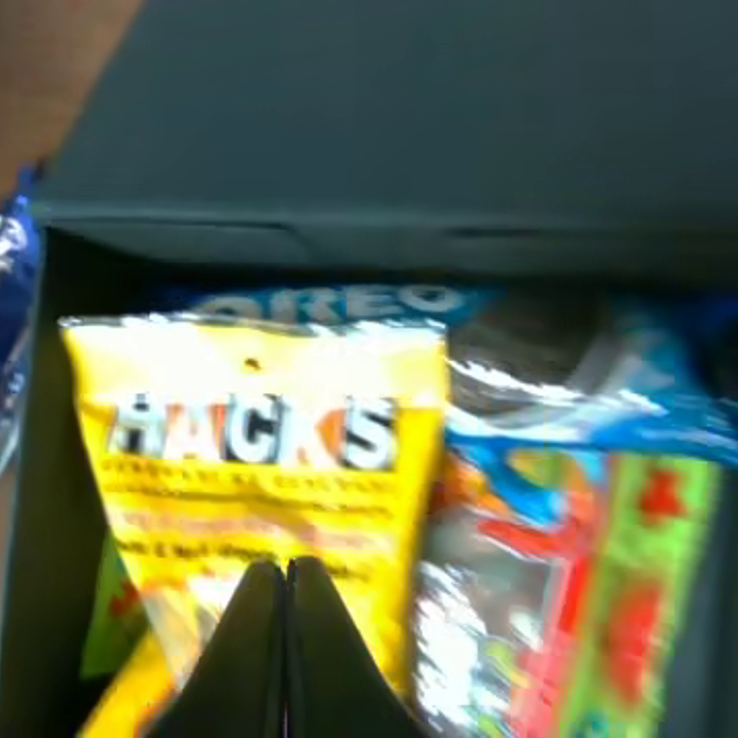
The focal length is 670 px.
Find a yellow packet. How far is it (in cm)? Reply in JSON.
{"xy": [261, 423], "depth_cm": 18.9}
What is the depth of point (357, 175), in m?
0.159
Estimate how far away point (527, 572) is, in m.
0.178
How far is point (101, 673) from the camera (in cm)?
22.6
